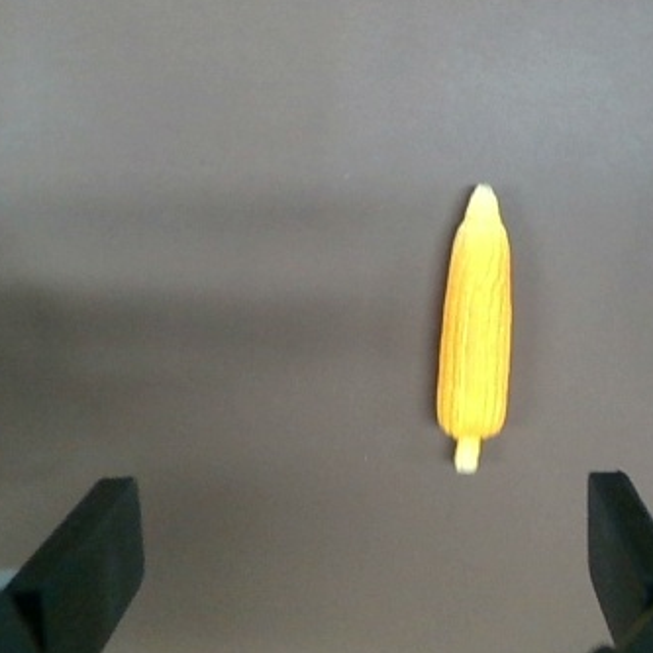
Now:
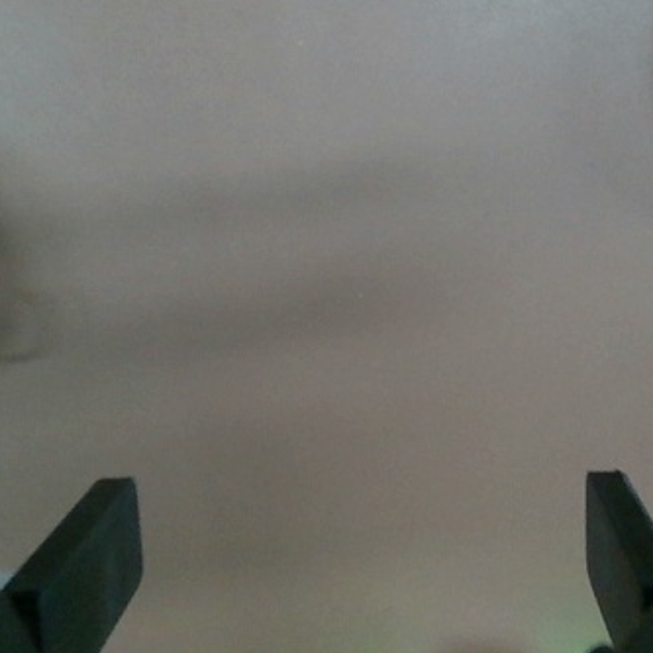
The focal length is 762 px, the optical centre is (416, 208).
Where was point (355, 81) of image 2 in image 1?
[401, 227]
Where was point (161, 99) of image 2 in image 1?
[186, 212]
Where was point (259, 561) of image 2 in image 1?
out of view
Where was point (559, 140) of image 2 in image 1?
[610, 322]
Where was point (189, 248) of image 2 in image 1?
[187, 377]
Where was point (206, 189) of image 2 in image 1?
[218, 316]
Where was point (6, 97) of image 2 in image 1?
[16, 183]
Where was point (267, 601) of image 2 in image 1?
out of view
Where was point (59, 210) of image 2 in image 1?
[51, 315]
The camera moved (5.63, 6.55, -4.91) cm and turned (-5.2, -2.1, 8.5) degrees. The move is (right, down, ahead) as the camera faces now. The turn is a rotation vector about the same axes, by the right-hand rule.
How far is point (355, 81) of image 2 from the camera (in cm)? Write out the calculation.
In image 1: (401, 227)
Lens distortion: small
Without the rotation = (401, 227) rotated by (5.2, 2.1, -8.5) degrees = (427, 158)
Parallax in y = 158 - 81 = 77 px
Pixels from centre = 158 - 208 = -50 px
Depth = (focal length × move down - pixels from centre × move ahead) / parallax = (762 × 6.55 - (-50) × (-4.91)) / 77 = (4991.1 - 245.5) / 77 = 4745.6 / 77 = 61.6 cm
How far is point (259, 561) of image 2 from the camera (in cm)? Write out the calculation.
In image 1: out of view, so can't triangulate
Depth ≈ 69.5 cm
